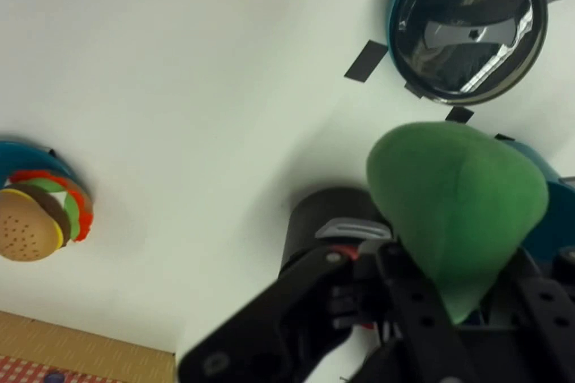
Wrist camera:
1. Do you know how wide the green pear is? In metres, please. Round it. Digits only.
0.05
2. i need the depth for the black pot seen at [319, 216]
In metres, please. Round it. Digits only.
0.35
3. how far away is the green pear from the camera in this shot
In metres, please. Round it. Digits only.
0.12
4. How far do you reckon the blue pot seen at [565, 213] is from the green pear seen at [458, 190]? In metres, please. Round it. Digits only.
0.30
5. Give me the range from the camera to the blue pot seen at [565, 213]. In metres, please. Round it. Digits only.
0.37
